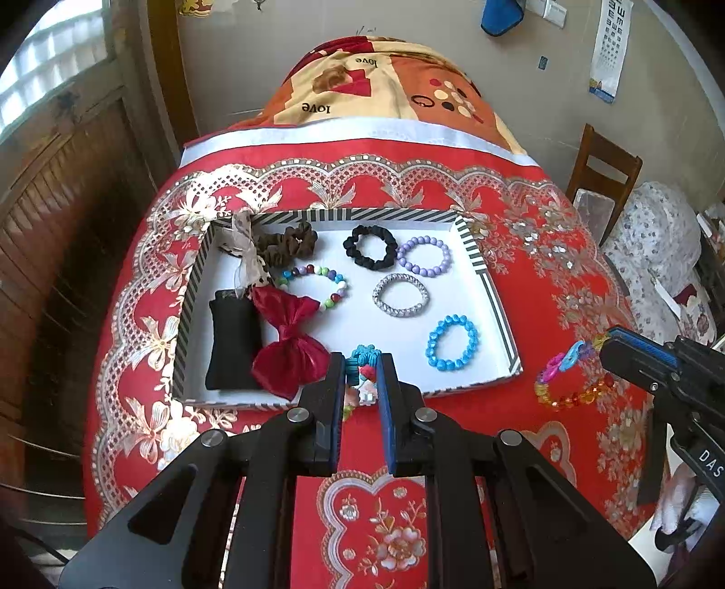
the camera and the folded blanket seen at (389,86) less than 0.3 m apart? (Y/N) N
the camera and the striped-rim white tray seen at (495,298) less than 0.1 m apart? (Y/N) N
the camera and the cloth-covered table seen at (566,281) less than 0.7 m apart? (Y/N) Y
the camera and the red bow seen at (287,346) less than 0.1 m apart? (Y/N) N
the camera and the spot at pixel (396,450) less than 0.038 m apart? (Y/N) N
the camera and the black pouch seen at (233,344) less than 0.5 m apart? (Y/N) Y
